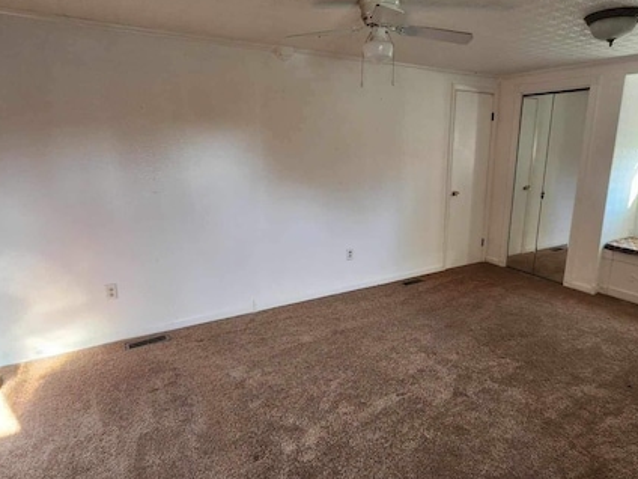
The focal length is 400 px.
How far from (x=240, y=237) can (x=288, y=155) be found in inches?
31.4

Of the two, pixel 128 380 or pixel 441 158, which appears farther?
pixel 441 158

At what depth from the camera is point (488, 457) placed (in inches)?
70.6

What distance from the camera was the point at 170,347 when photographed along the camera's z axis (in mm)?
3030

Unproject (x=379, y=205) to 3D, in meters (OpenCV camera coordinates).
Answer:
(0.65, -0.34, 3.99)

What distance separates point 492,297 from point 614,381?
1.45 meters

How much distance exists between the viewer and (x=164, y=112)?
301cm

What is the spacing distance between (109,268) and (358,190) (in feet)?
7.04

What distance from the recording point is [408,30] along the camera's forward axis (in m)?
2.04

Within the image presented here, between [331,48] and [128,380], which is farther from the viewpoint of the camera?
[331,48]

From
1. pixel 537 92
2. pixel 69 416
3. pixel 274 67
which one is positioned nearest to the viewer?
pixel 69 416

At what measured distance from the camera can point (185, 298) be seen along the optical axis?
3.34 meters

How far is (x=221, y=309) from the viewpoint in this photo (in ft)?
11.4

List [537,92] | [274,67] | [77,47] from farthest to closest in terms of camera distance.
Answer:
[537,92]
[274,67]
[77,47]

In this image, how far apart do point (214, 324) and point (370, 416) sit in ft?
5.50

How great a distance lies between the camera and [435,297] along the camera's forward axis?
373 centimetres

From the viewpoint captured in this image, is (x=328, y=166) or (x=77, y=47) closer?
(x=77, y=47)

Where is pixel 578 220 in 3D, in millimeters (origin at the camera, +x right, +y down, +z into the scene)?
(2628, -188, 3699)

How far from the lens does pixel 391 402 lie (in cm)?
224

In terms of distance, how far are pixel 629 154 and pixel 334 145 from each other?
112 inches

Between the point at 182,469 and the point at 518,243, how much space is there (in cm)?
415

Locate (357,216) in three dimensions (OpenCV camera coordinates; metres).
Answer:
(0.41, -0.23, 3.89)

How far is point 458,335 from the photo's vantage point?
117 inches
